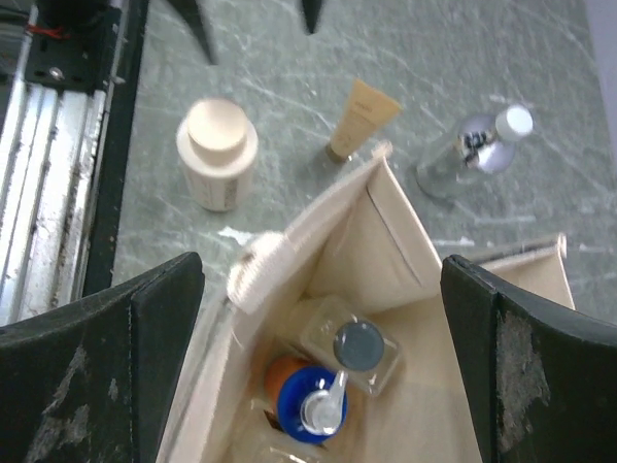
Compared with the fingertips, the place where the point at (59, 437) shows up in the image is lower.
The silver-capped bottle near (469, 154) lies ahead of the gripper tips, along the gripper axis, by 24 cm.
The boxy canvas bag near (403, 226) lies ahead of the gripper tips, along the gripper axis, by 5 cm.
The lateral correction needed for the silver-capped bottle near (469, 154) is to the right.
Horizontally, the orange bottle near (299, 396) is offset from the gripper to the left.
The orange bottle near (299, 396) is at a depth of 30 cm.
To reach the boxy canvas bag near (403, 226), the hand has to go right.
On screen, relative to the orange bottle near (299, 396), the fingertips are higher.
